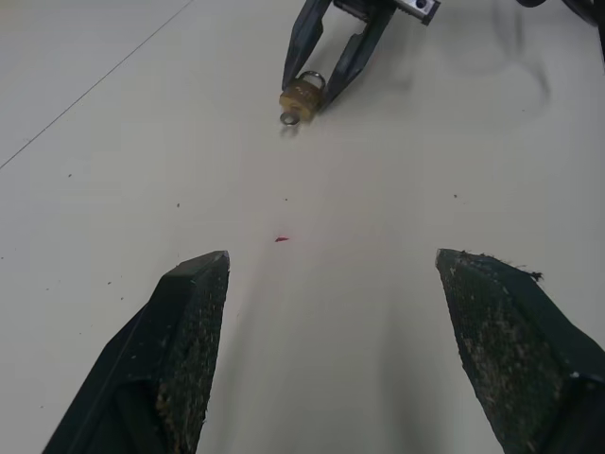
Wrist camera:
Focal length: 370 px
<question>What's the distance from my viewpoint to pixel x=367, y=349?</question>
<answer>Around 5.9 in</answer>
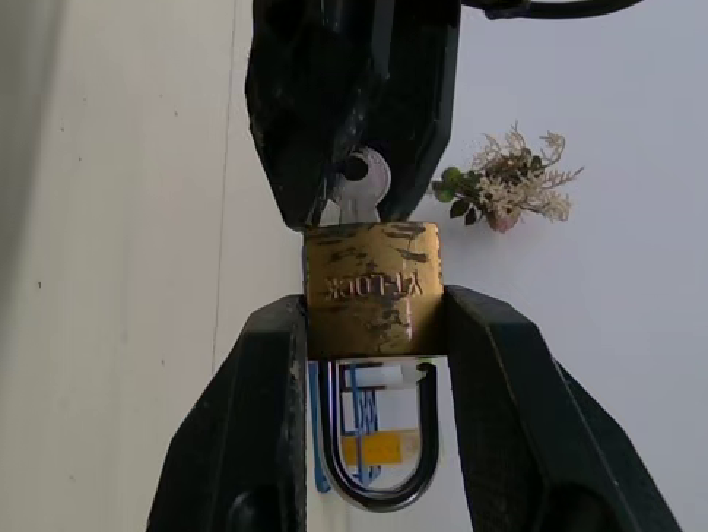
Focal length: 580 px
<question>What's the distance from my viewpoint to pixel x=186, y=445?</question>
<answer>Around 2.6 in</answer>
